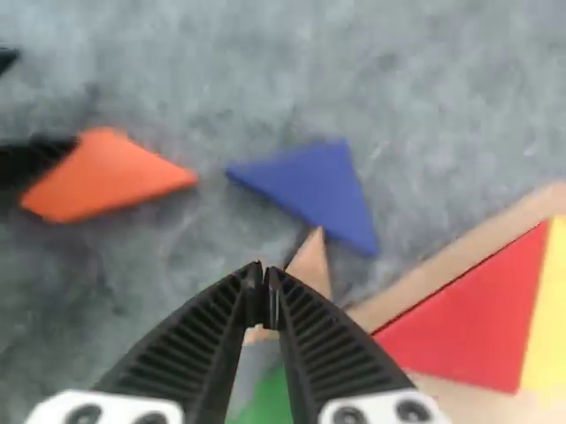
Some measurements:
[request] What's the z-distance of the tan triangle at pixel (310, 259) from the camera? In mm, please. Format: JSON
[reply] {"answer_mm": 144}
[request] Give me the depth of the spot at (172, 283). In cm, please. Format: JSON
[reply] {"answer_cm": 14.4}
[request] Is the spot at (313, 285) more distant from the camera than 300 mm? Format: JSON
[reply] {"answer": false}
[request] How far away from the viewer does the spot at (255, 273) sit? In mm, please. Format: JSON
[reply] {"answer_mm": 117}
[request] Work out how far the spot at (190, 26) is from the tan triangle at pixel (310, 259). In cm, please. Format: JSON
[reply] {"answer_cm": 9.9}
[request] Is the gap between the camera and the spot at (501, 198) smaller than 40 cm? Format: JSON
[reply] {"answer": true}
